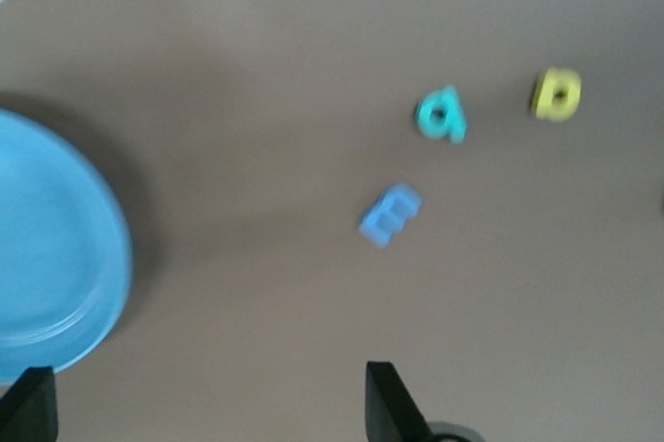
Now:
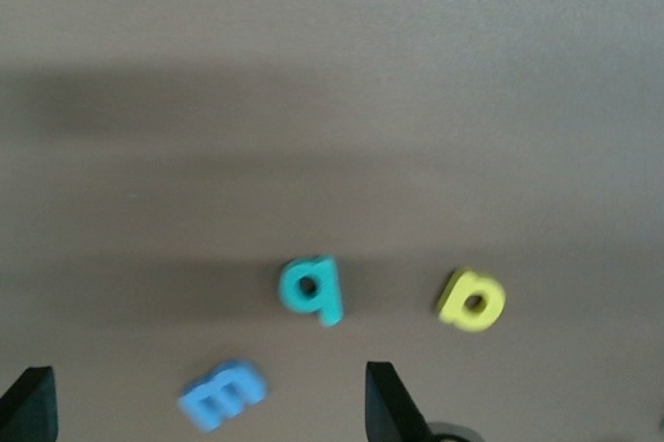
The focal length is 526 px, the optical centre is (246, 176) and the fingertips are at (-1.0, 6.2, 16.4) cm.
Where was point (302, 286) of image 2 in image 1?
[434, 117]
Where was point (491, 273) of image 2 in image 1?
[568, 66]
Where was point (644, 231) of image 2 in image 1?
out of view
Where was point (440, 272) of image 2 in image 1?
[530, 75]
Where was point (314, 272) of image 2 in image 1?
[442, 101]
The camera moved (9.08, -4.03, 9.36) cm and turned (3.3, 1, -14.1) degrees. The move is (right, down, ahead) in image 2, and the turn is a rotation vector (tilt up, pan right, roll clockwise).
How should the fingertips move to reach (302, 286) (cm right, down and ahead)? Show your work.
In image 1: (434, 117)
Lens distortion: small
With the camera's turn undone = (434, 117) rotated by (-3.3, -1, 14.1) degrees = (428, 193)
Disparity in x = 428 - 302 = 126 px
Pixels from centre = 428 - 246 = 182 px
Depth = (focal length × move right - pixels from centre × move ahead) / disparity = (526 × 9.08 - 182 × 9.36) / 126 = (4776.08 - 1703.52) / 126 = 3072.56 / 126 = 24.4 cm
Right of the camera = (x - centre x) × depth / focal length = (302 - 246) × 24.4 / 526 = 2.6 cm
Down from the camera = (y - centre y) × depth / focal length = (286 - 176) × 24.4 / 526 = 5.1 cm
Offset = (right, down, depth) - fingertips = (2.6, 5.1, 24.4) - (-1.0, 6.2, 16.4) = (3.6, -1.1, 8.0) cm
Between the fingers? no
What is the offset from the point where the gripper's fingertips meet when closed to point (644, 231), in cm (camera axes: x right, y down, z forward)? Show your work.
In image 1: out of view, so can't triangulate
Depth ≈ 22.5 cm
Right of the camera ≈ 17.3 cm
Down from the camera ≈ 2.4 cm
Offset = (right, down, depth) - fingertips = (17.3, 2.4, 22.5) - (-1.0, 6.2, 16.4) = (18.3, -3.8, 6.1) cm
Between the fingers? no
